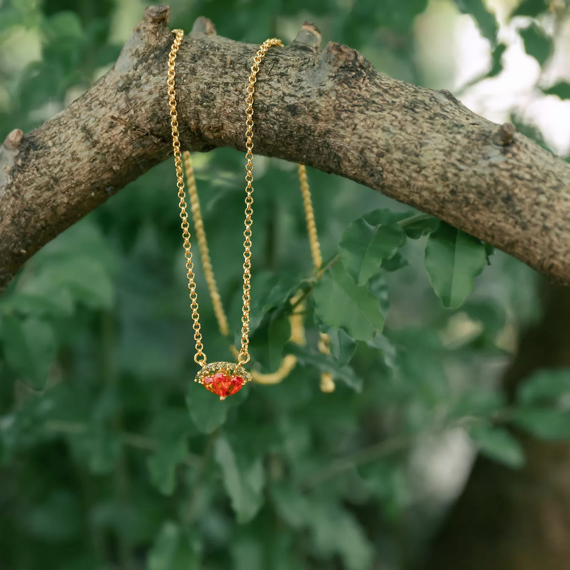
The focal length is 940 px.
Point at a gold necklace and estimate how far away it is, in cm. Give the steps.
Position in the image: (235, 372)
Opposite edges: (178, 30), (249, 380)
Size in pixels = sqrt((249 - 178)^2 + (380 - 30)^2) = 357 px
Physical size ≈ 7.5 cm
Depth = focal length * physical size / size in pixels = 940 * 7.5 / 357 = 19.7 cm
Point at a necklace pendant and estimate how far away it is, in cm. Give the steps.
Position in the image: (223, 378)
Opposite edges: (195, 378), (250, 378)
Size in pixels = 250 - 195 = 55 px
Physical size ≈ 1.2 cm
Depth = focal length * physical size / size in pixels = 940 * 1.2 / 55 = 20.5 cm
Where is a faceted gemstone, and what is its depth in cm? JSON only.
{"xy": [223, 383], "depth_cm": 19.3}
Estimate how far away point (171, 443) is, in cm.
22.5
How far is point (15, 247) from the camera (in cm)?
19.2
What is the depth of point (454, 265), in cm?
17.2
